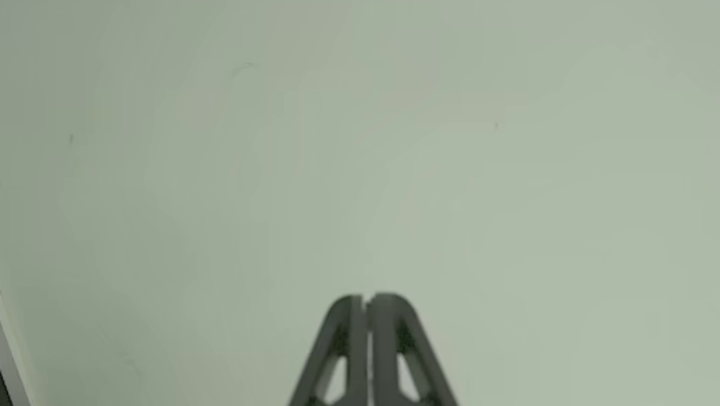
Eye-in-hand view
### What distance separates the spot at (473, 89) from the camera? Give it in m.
0.626 m.

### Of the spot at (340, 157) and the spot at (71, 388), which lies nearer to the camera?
The spot at (340, 157).

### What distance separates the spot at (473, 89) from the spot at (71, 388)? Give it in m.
0.589 m.

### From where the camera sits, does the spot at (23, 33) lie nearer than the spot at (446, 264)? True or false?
True.

